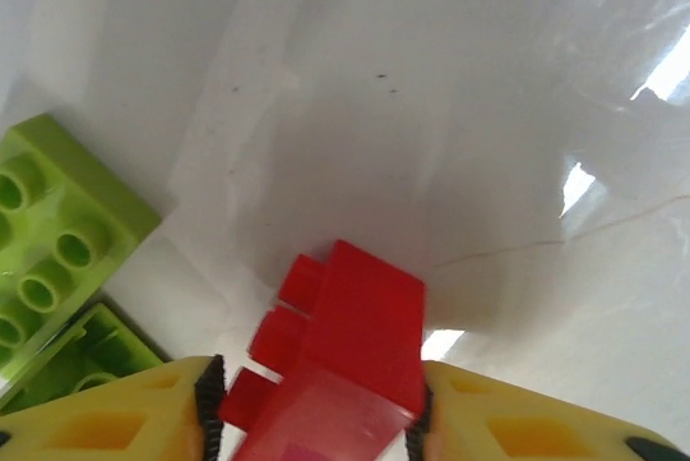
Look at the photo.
Lining my fingers up with the red brick located at (330, 376) takes a sideways move of 0.2 centimetres to the right.
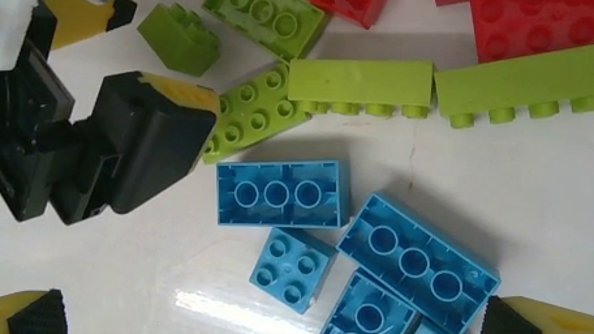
Lining my fingers up with the blue bricks located at (399, 278) takes a sideways move of 5.7 centimetres to the right.
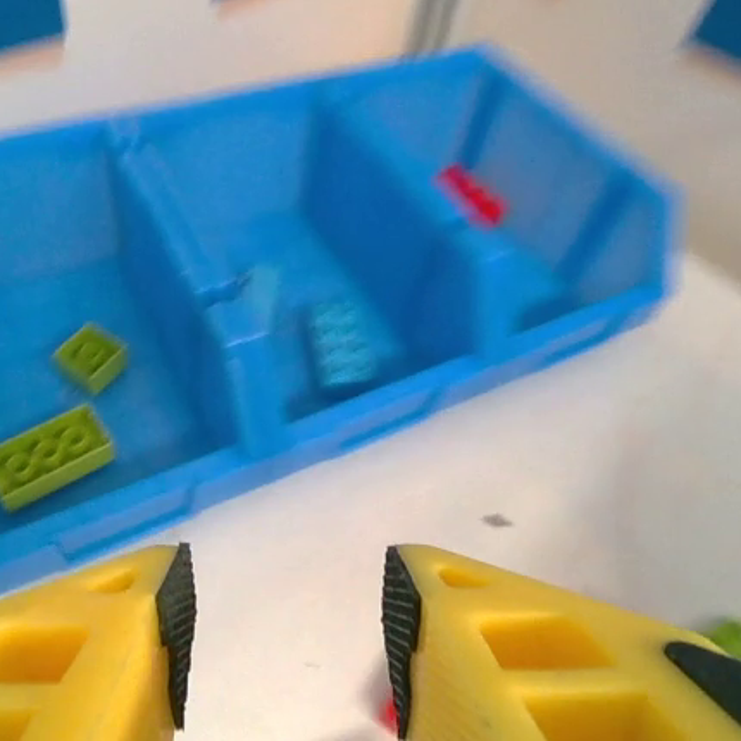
Lining my fingers up with the tray located at (328, 431) takes a sideways move of 2.4 centimetres to the right.
